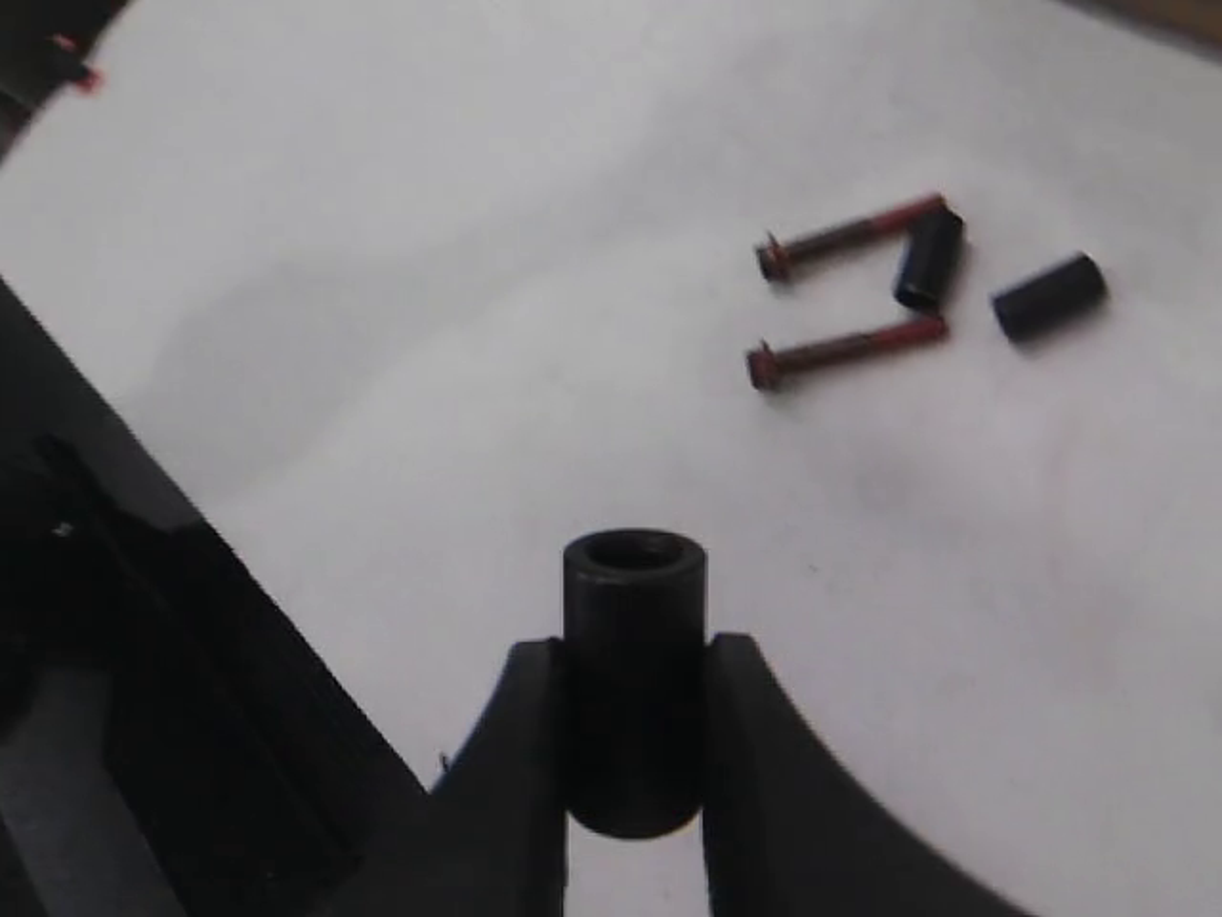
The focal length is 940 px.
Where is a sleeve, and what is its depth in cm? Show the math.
Pixel: (634, 591)
Edge pixels: (635, 528), (635, 837)
Apparent size = 837 - 528 = 309 px
Real size ≈ 3.7 cm
Distance from the camera = focal length × real size / apparent size = 940 × 3.7 / 309 = 11.3 cm
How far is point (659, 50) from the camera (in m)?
0.454
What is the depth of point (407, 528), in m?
0.421
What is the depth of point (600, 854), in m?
0.339
